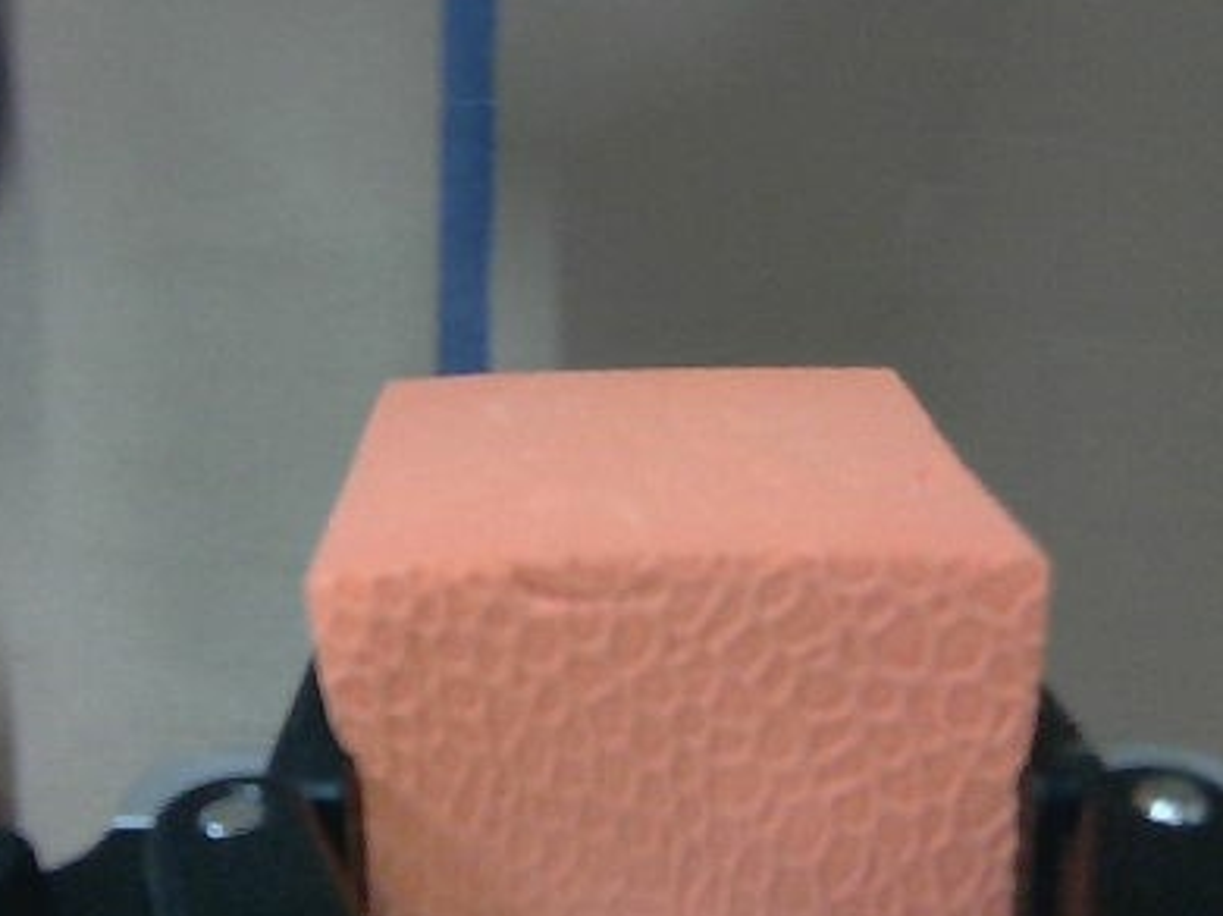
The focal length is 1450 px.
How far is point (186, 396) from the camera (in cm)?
26.0
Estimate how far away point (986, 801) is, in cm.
12.0
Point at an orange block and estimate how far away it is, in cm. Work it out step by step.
Location: (678, 644)
Edges: (333, 718), (1033, 718)
Apparent size = 1033 - 333 = 700 px
True size: about 5.7 cm
Depth = focal length * true size / apparent size = 1450 * 5.7 / 700 = 11.8 cm
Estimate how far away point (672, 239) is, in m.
0.255
